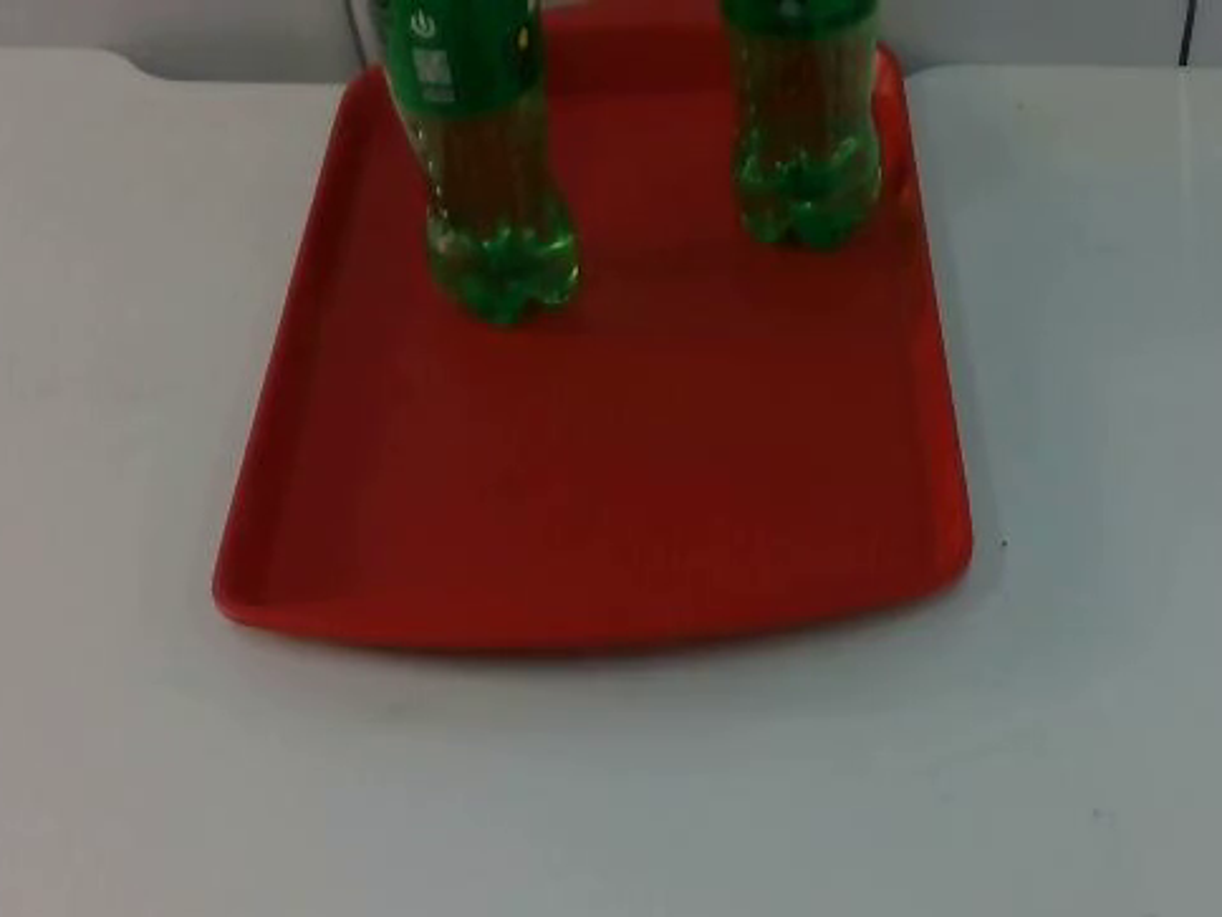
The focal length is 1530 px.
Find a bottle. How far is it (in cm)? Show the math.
Position in the image: (463, 56)
Edge pixels: (422, 166), (546, 145)
Size in pixels = √((546 - 422)² + (166 - 145)²) = 126 px
True size ≈ 4.6 cm
Depth = focal length × true size / size in pixels = 1530 × 4.6 / 126 = 55.9 cm
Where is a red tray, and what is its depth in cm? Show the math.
Position in the image: (705, 453)
Edge pixels: (271, 363), (933, 290)
Size in pixels = √((933 - 271)² + (363 - 290)²) = 666 px
True size ≈ 25.7 cm
Depth = focal length × true size / size in pixels = 1530 × 25.7 / 666 = 59.0 cm
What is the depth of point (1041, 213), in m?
0.65
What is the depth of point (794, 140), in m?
0.61
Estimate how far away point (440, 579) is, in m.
0.53
